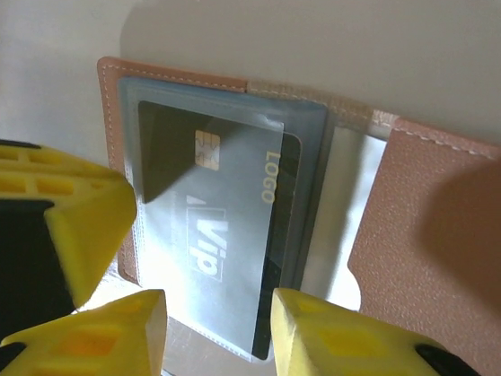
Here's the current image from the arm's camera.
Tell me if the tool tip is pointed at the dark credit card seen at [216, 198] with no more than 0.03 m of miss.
Yes
